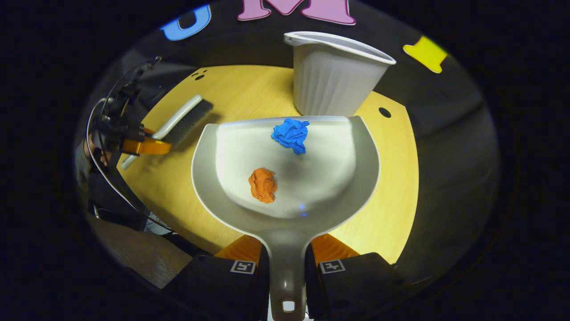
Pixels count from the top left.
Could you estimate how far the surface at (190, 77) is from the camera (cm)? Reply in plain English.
Maybe 39.7 cm.
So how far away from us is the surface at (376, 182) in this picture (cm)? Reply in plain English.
The camera is 11.6 cm from the surface at (376, 182).
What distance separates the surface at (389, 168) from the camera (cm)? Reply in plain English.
Looks like 24.7 cm.
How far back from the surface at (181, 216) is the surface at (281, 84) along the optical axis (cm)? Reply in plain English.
About 12.7 cm further away.
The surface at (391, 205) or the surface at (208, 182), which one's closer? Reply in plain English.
Pretty sure it's the surface at (208, 182).
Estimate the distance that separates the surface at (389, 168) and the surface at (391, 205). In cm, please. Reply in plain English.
~9.1 cm
